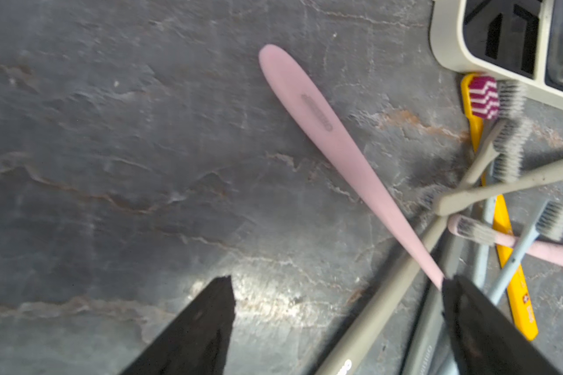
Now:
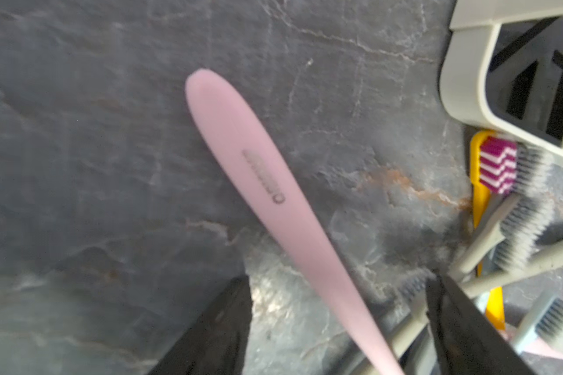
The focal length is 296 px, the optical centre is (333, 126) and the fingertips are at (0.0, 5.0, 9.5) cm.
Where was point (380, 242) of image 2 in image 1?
[402, 168]
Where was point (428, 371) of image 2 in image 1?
[454, 268]
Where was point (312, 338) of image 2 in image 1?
[361, 245]
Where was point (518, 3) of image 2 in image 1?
out of view
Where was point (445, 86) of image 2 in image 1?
[434, 43]
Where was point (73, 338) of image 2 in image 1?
[203, 239]
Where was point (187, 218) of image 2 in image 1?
[266, 152]
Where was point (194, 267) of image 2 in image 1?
[274, 188]
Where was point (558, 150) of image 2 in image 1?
[531, 81]
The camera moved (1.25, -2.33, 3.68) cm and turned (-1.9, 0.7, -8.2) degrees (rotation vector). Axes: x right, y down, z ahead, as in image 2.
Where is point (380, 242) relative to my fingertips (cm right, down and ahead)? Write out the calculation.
Match in image 1: (402, 168)
Lens distortion: small
Corrected for the turn = (402, 168) rotated by (1.9, -0.7, 8.2) degrees = (392, 167)
Disparity in y = 167 - 242 = -75 px
Pixels from centre = 167 - 126 = 41 px
Depth = (focal length · move down - pixels from centre · move ahead) / disparity = (296 · (-2.33) - 41 · 3.68) / (-75) = (-689.68 - 150.88) / (-75) = -840.56 / (-75) = 11.2 cm
Right of the camera ≈ 1.8 cm
Down from the camera ≈ 4.1 cm
Offset = (right, down, depth) - fingertips = (1.8, 4.1, 11.2) - (0.0, 5.0, 9.5) = (1.8, -0.9, 1.7) cm
Between the fingers? no
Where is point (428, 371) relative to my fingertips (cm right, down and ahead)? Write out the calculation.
Match in image 1: (454, 268)
Lens distortion: small
Corrected for the turn = (454, 268) rotated by (1.9, -0.7, 8.2) degrees = (428, 271)
Disparity in y = 271 - 371 = -100 px
Pixels from centre = 271 - 126 = 145 px
Depth = (focal length · move down - pixels from centre · move ahead) / disparity = (296 · (-2.33) - 145 · 3.68) / (-100) = (-689.68 - 533.6) / (-100) = -1223.28 / (-100) = 12.2 cm
Right of the camera ≈ 3.9 cm
Down from the camera ≈ 9.5 cm
Offset = (right, down, depth) - fingertips = (3.9, 9.5, 12.2) - (0.0, 5.0, 9.5) = (3.9, 4.5, 2.7) cm
Between the fingers? no
